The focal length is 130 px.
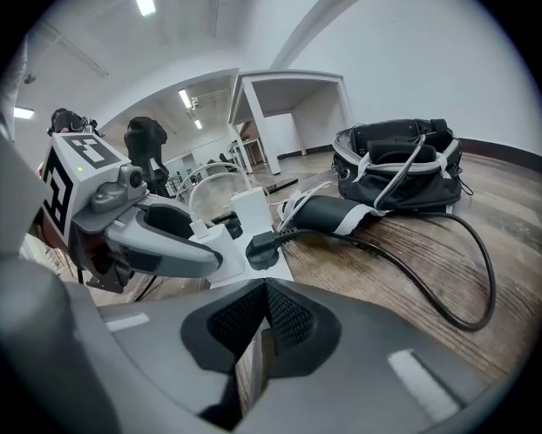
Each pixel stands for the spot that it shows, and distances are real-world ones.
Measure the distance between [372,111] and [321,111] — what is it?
0.655m

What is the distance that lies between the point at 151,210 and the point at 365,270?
251 millimetres

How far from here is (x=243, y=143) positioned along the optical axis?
11.110 ft

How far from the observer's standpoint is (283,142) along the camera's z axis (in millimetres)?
2382

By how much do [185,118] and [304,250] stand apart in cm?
679.7

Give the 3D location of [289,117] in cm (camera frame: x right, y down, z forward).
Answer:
(31.4, -163.0, 182.6)

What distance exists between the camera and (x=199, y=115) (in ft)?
14.045

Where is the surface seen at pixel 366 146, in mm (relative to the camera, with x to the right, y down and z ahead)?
(372, -270, 409)

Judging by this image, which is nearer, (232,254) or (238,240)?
(232,254)

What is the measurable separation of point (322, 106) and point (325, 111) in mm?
73

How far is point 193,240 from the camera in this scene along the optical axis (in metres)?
0.119

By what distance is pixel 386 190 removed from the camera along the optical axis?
0.427 ft

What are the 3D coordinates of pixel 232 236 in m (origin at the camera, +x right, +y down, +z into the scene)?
(-0.064, 0.033, 0.211)

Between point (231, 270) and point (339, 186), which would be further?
point (339, 186)

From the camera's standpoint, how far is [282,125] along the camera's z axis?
6.906 feet

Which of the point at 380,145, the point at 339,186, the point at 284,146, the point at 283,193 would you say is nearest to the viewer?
the point at 380,145

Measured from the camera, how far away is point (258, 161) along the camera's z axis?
4422 millimetres

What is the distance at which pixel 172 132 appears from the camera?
4122 millimetres

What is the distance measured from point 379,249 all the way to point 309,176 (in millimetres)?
513

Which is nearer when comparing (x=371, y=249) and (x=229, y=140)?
(x=371, y=249)

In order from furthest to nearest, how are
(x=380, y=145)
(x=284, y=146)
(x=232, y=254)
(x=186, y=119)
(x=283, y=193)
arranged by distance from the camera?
(x=186, y=119) > (x=284, y=146) > (x=283, y=193) > (x=380, y=145) > (x=232, y=254)

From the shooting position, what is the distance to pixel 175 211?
136 millimetres

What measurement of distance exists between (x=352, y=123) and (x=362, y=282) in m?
1.524
